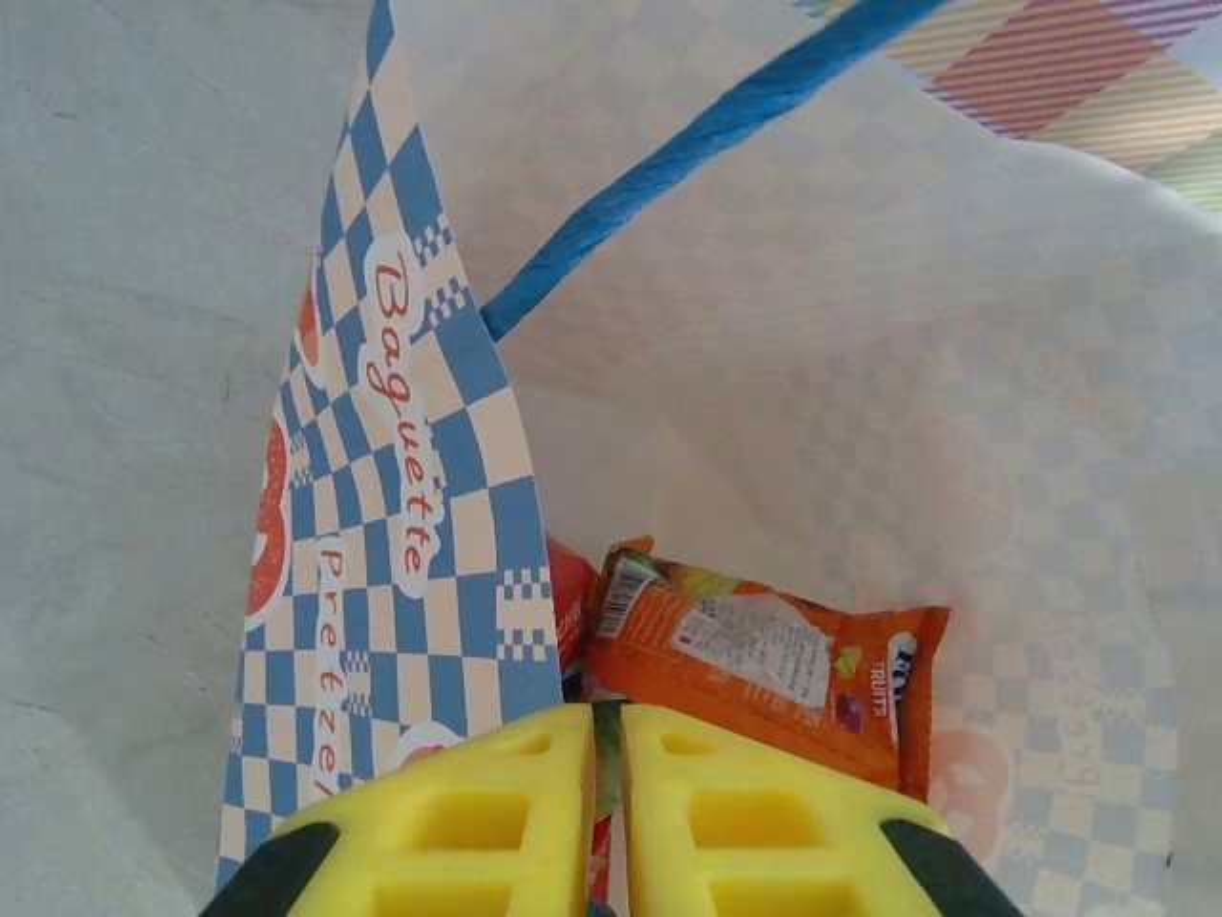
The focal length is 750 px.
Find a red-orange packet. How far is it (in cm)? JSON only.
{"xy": [829, 686], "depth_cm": 29.4}
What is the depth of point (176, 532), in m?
0.309
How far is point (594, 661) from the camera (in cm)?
28.9
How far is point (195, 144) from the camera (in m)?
0.344
